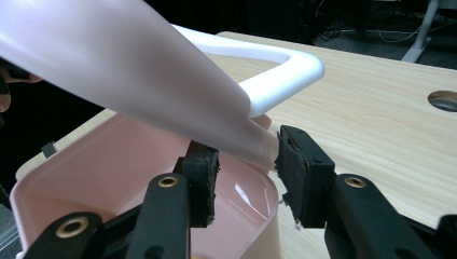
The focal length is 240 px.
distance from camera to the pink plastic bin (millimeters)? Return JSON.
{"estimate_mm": 293}
